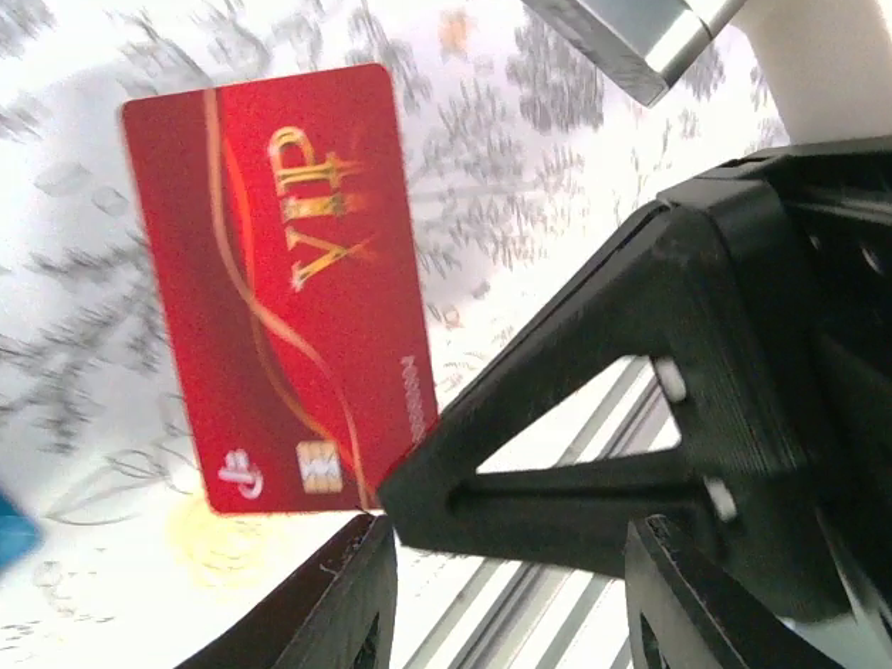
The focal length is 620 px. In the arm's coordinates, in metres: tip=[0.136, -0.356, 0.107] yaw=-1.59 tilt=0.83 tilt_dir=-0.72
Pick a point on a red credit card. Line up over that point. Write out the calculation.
Red credit card: at (267, 158)
Spot straight below the gripper: (442, 529)
Offset right in the picture ≈ -0.033 m
Offset up in the picture ≈ 0.067 m
Picture right, in the arm's axes = (cos(yaw), sin(yaw)) = (cos(-1.59), sin(-1.59)) = (-0.019, -1.000)
Picture up, in the arm's axes = (-sin(yaw), cos(yaw)) = (1.000, -0.019)
Move = offset right · picture right + offset up · picture up = -0.033 · (-0.019, -1.000) + 0.067 · (1.000, -0.019) = (0.068, 0.032) m
New position = tip + move = (0.136, -0.356) + (0.068, 0.032) = (0.204, -0.324) m
Distance to move = √(0.068² + 0.032²) = 0.075 m
Lined up to begin with (within 0.02 m)? 0.075 ≥ 0.02, so no
